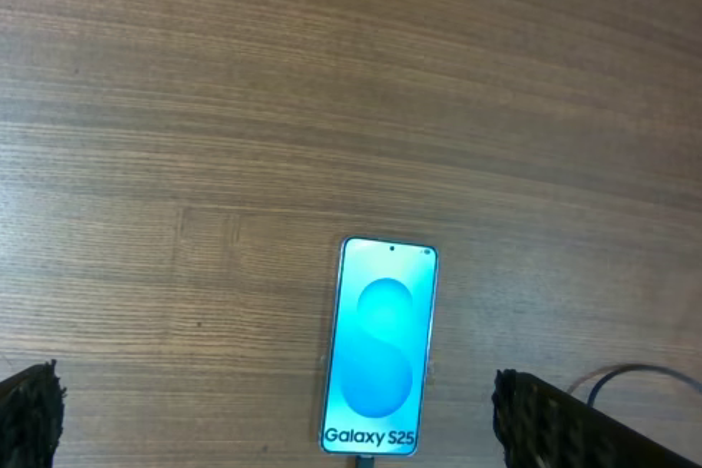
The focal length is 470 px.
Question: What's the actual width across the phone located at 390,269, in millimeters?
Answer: 67

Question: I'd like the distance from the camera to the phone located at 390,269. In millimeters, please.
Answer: 317

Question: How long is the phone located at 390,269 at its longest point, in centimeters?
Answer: 14.4

